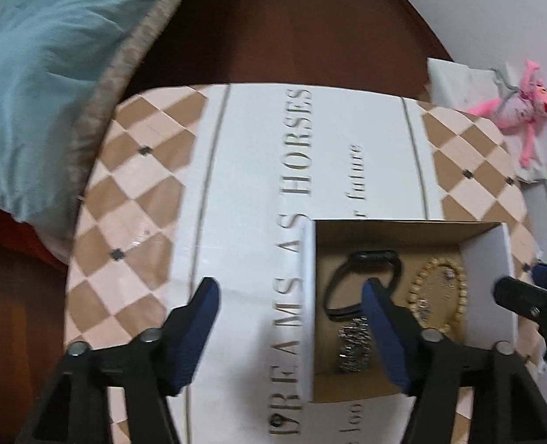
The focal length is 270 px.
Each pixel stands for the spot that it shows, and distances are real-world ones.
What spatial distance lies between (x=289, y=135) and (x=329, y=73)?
2.696ft

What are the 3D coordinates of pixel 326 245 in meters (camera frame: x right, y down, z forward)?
(0.045, 0.020, 0.227)

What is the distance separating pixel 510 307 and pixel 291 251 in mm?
183

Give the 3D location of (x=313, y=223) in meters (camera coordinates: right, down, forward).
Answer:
(0.026, 0.001, 0.173)

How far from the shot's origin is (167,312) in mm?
223

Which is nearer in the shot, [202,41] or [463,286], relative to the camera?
[463,286]

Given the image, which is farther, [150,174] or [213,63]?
[213,63]

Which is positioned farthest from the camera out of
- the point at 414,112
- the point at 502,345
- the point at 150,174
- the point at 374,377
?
the point at 414,112

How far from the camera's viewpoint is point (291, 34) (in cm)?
100.0

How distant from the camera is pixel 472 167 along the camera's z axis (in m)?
0.270

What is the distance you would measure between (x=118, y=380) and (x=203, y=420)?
0.180 metres

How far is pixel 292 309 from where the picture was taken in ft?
0.738

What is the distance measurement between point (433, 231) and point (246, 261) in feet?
0.536

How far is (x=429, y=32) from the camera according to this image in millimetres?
971

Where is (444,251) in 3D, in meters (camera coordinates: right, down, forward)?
(0.173, 0.032, 0.234)

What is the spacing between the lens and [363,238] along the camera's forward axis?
0.692 feet

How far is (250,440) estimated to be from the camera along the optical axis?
18.4cm

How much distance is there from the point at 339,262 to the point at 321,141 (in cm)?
13.0

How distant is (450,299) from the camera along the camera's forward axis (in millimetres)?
220

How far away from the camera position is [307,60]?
93.9 cm

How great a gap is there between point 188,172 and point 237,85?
133mm

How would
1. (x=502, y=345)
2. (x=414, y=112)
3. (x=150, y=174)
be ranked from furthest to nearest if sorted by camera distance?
(x=414, y=112) → (x=150, y=174) → (x=502, y=345)

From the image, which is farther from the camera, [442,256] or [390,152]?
[390,152]
